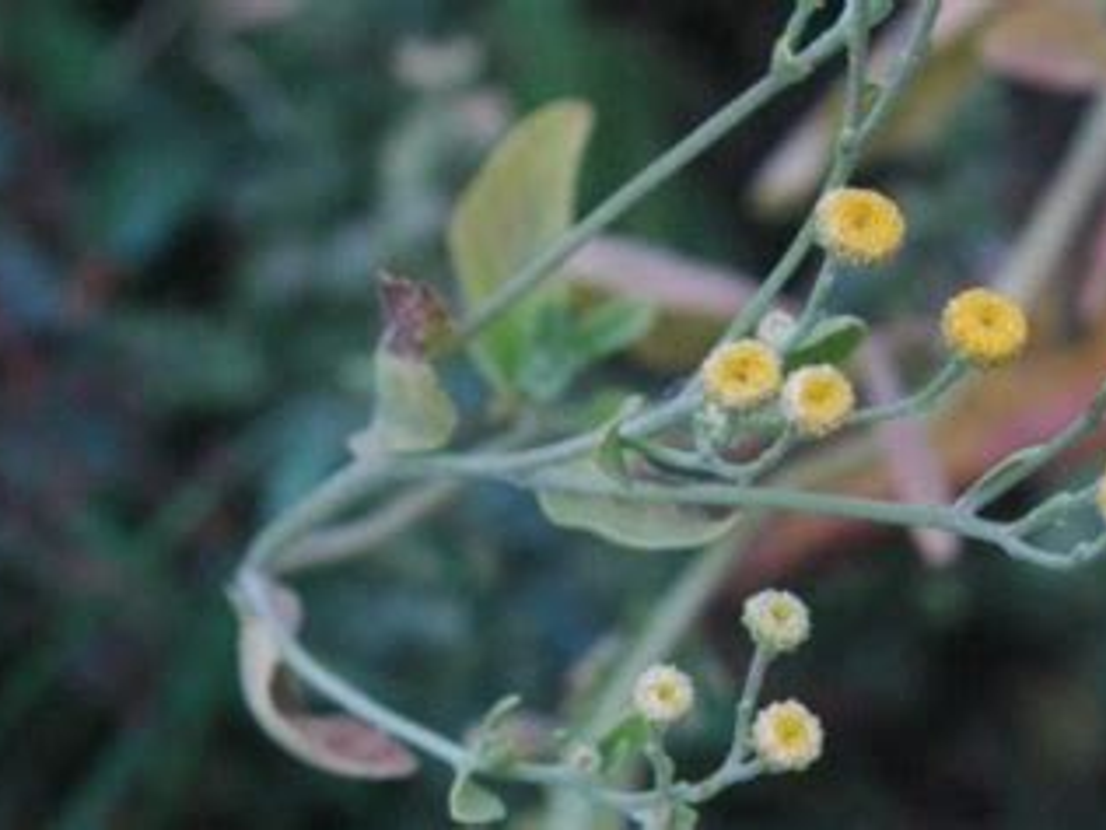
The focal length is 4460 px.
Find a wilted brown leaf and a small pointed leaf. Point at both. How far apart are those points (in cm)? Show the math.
Wilted brown leaf: pixel (299, 723), depth ~ 39.2 cm
Small pointed leaf: pixel (631, 516), depth ~ 36.8 cm
Difference in the image plane ~ 3.5 cm
Depth difference = 39.2 - 36.8 = 2.4 cm
Straight-line distance = sqrt(difference in the image plane**2 + depth difference**2) = sqrt(3.5**2 + 2.4**2) = 4.2 cm
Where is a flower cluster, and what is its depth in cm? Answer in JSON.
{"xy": [771, 723], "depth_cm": 33.1}
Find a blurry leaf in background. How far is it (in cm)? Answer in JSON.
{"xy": [519, 236], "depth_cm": 41.2}
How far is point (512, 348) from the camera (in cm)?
40.4
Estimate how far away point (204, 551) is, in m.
0.520
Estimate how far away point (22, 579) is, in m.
0.513
